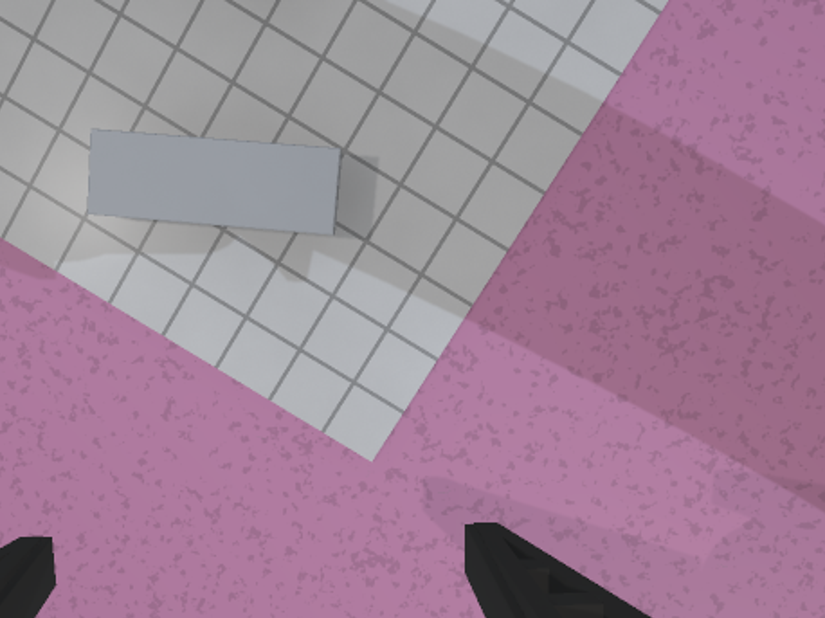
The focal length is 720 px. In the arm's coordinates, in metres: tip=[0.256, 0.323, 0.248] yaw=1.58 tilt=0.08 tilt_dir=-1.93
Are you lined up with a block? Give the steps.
Block: at (213, 181)
Going straight down, the gripper lands at: (309, 389)
Gap right in the image ≈ -0.031 m
Gap up in the image ≈ 0.083 m
Image right, in the arm's axes = (cos(yaw), sin(yaw)) = (cos(1.58), sin(1.58)) = (-0.009, 1.000)
Image up, in the arm's axes = (-sin(yaw), cos(yaw)) = (-1.000, -0.009)
Move = gap right · image right + gap up · image up = -0.031 · (-0.009, 1.000) + 0.083 · (-1.000, -0.009) = (-0.083, -0.032) m
Target = tip + move = (0.256, 0.323) + (-0.083, -0.032) = (0.173, 0.291) m
Distance to move = √((-0.083)² + (-0.032)²) = 0.089 m
Lined up (within 0.02 m)? 0.089 ≥ 0.02, so no
